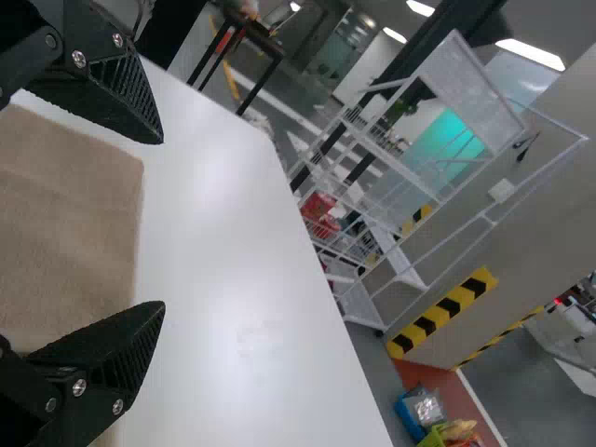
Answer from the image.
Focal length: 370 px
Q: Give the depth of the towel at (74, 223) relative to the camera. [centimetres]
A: It's about 37.8 centimetres away.
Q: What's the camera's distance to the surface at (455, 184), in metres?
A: About 2.395 metres.
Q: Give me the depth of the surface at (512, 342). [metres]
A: I'd say 4.601 metres.
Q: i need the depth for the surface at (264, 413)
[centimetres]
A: I'd say 37.7 centimetres.
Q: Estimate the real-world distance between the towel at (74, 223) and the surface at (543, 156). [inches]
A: That's roughly 90.9 inches.
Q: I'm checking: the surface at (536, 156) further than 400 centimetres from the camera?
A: no
